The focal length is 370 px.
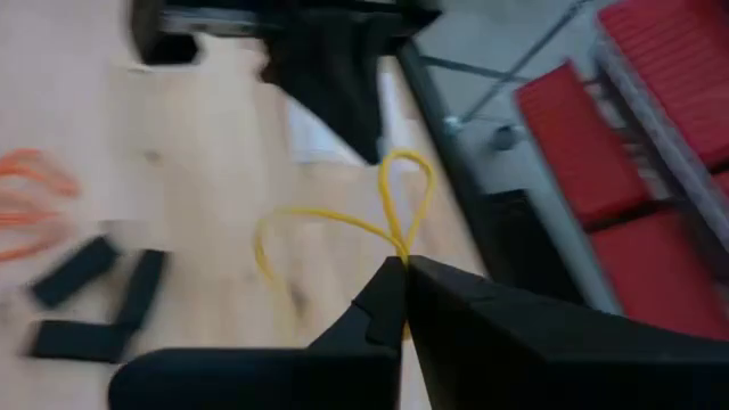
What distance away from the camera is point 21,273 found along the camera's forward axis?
23.8cm

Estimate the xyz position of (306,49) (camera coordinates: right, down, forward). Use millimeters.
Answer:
(-30, -78, 183)

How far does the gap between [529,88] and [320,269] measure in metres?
1.25

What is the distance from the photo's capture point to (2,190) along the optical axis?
254 millimetres

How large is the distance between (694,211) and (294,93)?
3.765 ft

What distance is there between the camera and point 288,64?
0.19m

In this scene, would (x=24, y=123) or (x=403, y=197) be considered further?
(x=403, y=197)

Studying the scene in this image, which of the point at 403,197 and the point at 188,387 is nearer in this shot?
the point at 188,387

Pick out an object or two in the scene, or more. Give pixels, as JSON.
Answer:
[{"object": "yellow rubber band", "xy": [392, 222]}]

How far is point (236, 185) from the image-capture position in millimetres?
335

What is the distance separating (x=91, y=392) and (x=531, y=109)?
1.38 m

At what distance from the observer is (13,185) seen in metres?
0.26

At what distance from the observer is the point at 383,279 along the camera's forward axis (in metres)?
0.09

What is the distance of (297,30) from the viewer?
6.72 inches

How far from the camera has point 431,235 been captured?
0.41 metres

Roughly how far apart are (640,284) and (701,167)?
1.132ft

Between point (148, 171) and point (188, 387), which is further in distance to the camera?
point (148, 171)

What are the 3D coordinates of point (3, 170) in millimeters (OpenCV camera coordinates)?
(-255, -26, 258)
